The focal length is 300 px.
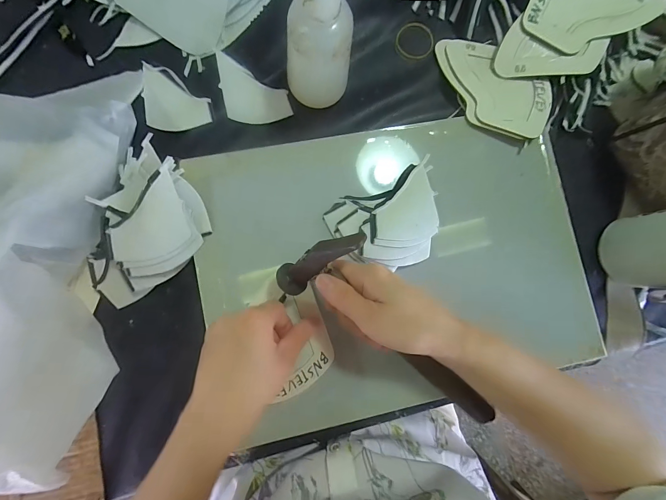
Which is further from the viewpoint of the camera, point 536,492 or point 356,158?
point 536,492

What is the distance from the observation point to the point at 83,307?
0.294 metres

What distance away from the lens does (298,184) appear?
333mm

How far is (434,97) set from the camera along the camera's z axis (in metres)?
0.359

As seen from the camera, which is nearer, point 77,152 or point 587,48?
point 77,152

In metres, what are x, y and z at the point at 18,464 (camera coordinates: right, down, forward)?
(-0.220, 0.150, 0.213)

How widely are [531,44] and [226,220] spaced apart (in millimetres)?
390

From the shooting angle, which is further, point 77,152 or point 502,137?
point 502,137

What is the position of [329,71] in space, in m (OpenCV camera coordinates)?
(-0.004, -0.165, 0.282)

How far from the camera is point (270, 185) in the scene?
32.7 centimetres

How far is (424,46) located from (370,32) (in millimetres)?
67

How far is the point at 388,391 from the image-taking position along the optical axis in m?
0.334

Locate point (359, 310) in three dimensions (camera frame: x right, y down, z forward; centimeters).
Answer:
(2.0, 4.7, 23.5)

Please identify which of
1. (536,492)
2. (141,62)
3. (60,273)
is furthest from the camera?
(536,492)

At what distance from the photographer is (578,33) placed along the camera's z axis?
33.4cm

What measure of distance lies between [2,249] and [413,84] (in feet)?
1.346

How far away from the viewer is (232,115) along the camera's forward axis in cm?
33.0

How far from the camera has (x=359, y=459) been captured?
0.287 m

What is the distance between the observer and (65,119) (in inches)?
10.30

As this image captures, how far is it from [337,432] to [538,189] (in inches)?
13.63

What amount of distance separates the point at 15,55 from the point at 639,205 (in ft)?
2.345

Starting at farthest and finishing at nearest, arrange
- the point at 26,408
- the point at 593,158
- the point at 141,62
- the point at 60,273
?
the point at 593,158 → the point at 141,62 → the point at 60,273 → the point at 26,408

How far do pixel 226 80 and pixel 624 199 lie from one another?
0.487 m
